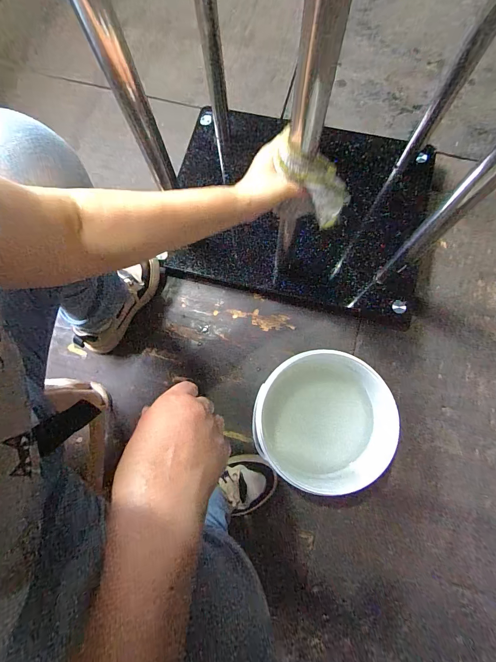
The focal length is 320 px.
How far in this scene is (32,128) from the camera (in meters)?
0.34

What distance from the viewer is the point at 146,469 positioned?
0.657 feet

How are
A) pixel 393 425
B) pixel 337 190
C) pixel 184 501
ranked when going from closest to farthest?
pixel 184 501, pixel 337 190, pixel 393 425

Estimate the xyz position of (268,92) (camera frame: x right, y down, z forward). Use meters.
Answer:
(0.057, -0.649, 0.863)

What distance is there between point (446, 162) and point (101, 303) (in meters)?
0.89

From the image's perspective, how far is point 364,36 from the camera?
0.90 metres

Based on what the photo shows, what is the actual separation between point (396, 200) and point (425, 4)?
676 millimetres

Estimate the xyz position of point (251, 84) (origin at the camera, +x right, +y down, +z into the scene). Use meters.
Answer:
(0.008, -0.679, 0.872)

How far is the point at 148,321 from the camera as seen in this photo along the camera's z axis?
72.8cm

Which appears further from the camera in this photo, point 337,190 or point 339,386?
point 339,386

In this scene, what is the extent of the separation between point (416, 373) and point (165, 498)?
2.128ft

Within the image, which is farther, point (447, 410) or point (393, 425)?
point (447, 410)

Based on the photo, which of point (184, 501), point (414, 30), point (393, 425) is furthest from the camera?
point (414, 30)

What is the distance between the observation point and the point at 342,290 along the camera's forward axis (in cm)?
70.2

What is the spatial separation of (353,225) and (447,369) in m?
0.38

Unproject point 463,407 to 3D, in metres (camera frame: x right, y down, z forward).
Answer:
(0.451, 0.160, 0.662)

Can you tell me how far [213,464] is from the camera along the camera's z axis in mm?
229

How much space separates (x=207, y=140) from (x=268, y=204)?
1.758 ft

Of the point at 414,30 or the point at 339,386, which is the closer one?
the point at 339,386

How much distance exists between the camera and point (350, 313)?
0.71 m

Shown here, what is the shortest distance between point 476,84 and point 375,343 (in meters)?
0.80

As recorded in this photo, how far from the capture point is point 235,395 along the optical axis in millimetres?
669

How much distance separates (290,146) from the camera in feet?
1.23
